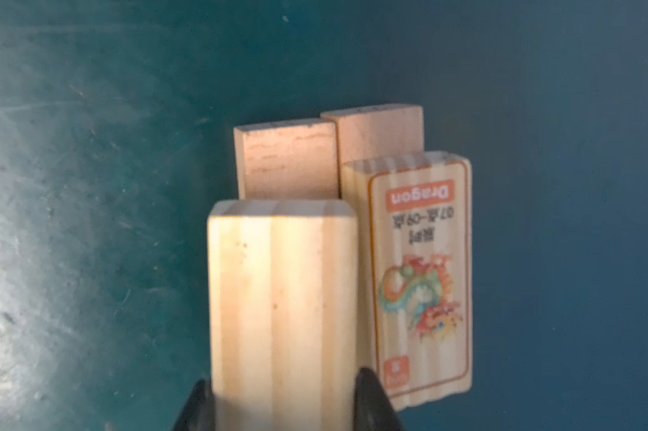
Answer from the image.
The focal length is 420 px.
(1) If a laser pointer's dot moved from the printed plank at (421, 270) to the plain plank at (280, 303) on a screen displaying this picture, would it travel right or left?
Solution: left
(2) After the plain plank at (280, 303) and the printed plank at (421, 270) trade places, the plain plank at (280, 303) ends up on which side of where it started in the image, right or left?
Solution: right
